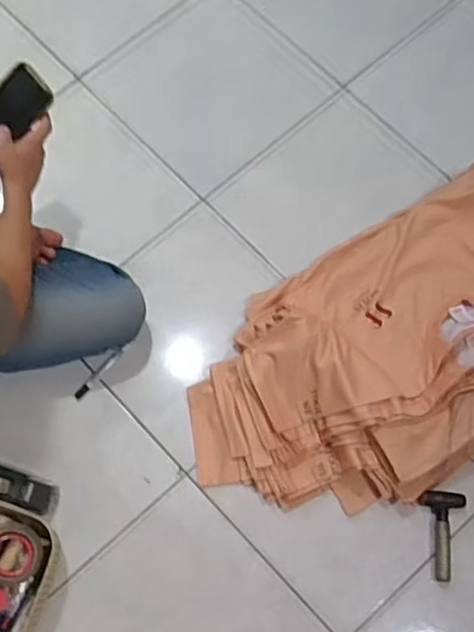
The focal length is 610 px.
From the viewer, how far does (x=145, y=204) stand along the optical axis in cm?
126.8

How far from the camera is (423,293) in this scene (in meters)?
1.086

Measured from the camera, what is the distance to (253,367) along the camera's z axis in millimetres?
1028

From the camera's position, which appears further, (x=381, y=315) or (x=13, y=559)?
(x=381, y=315)

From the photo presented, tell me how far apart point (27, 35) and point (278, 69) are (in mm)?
526

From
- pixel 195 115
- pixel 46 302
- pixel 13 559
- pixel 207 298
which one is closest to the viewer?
pixel 13 559

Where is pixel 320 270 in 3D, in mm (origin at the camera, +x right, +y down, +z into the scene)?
(148, -71, 1142)

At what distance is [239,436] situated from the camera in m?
1.033

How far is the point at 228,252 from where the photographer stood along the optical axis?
1.210 metres

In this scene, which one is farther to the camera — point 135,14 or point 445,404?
point 135,14

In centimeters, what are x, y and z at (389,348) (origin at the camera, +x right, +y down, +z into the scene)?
(25.6, 6.2, 104.6)

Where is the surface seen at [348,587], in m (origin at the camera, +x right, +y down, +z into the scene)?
(0.190, 0.457, 0.961)

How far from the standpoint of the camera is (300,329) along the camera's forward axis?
3.344 ft

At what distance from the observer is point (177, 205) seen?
4.130 ft

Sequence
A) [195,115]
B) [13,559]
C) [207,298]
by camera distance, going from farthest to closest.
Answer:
[195,115], [207,298], [13,559]

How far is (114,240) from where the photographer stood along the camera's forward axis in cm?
123.3

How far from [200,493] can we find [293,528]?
0.170m

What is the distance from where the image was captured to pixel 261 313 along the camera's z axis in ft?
3.717

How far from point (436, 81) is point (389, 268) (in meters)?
0.553

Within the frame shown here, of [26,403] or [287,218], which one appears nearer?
[26,403]

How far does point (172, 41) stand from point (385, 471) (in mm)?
979

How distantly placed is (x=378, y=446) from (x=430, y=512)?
0.150 meters

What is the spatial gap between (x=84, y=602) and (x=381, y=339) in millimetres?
671
